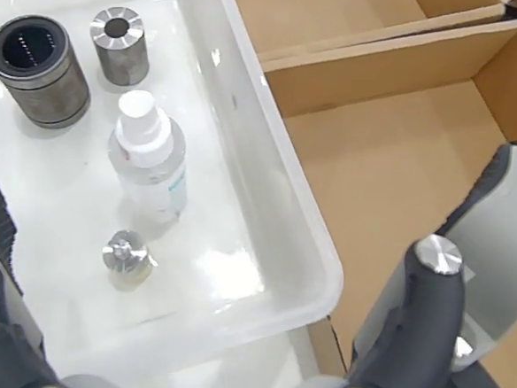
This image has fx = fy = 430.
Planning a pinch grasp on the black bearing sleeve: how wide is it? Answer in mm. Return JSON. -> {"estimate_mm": 48}
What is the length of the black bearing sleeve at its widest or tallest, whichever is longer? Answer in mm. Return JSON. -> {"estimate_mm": 81}
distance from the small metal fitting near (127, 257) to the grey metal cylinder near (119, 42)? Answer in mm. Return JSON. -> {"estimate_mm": 145}
